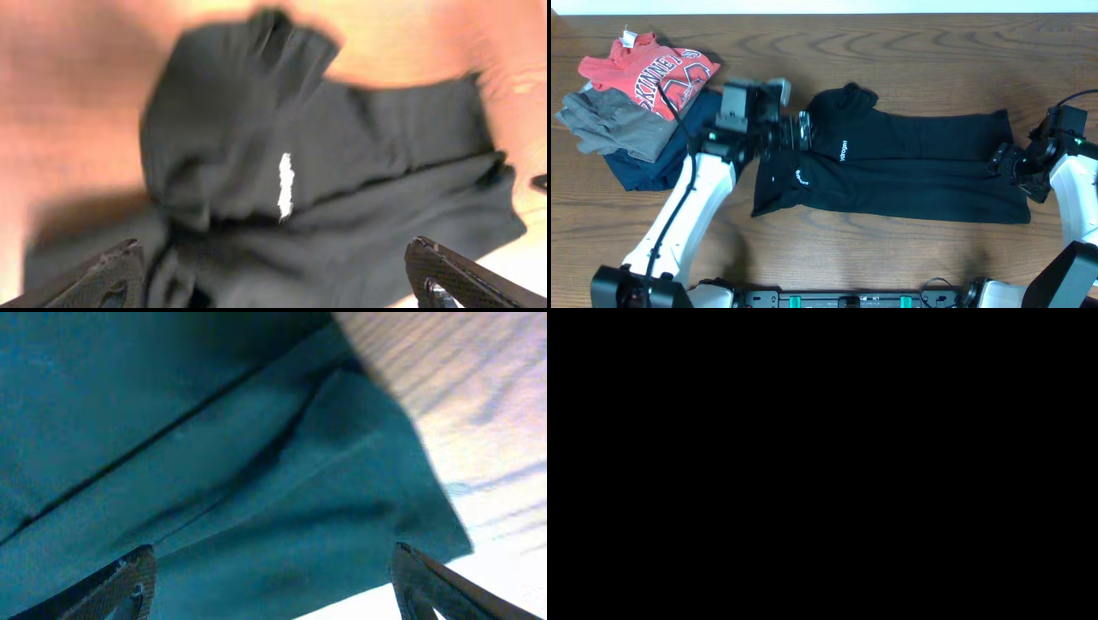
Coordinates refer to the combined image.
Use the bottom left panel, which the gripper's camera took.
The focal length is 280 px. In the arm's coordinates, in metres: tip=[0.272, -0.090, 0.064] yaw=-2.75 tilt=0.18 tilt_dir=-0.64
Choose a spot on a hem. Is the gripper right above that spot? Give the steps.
Hem: pixel (395, 416)
Going straight down, the gripper lands at: (282, 491)
Gap right in the picture ≈ 0.059 m
Gap up in the picture ≈ 0.045 m
Picture right, in the arm's axes = (cos(yaw), sin(yaw)) = (cos(-2.75), sin(-2.75)) = (-0.924, -0.382)
Picture up, in the arm's axes = (-sin(yaw), cos(yaw)) = (0.382, -0.924)
Move = gap right × picture right + gap up × picture up = 0.059 × (-0.924, -0.382) + 0.045 × (0.382, -0.924) = (-0.037, -0.064) m
Goal = tip + move = (0.272, -0.090) + (-0.037, -0.064) = (0.235, -0.154) m
Distance to move = √((-0.037)² + (-0.064)²) = 0.074 m
Lined up (within 0.02 m)? 0.074 ≥ 0.02, so no
